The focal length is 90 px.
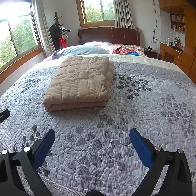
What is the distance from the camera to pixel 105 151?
200 millimetres

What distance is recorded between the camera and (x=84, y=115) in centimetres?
28.4

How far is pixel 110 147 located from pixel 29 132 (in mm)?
274

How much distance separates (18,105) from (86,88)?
39.6 cm

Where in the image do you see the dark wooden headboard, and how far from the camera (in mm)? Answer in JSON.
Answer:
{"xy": [109, 35], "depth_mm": 2216}

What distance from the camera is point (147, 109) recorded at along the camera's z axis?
27.9 cm

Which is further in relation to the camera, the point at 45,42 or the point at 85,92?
the point at 45,42

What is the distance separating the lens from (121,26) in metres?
1.943

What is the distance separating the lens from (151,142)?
19.9cm

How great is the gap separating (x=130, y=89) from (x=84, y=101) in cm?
20.0

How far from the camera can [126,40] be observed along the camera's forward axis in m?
2.190

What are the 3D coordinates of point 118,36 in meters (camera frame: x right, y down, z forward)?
(0.610, -1.750, 2.181)

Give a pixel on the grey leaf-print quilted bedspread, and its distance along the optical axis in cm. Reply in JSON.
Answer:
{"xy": [144, 108], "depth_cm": 28.1}

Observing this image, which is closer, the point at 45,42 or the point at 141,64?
the point at 141,64

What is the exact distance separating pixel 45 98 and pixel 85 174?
0.815 feet

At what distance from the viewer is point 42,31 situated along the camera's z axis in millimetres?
1322

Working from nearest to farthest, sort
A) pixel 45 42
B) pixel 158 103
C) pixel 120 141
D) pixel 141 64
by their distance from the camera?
pixel 120 141
pixel 158 103
pixel 141 64
pixel 45 42

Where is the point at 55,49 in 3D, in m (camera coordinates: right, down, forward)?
(-1.046, -1.251, 1.964)

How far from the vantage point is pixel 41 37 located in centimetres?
142.4
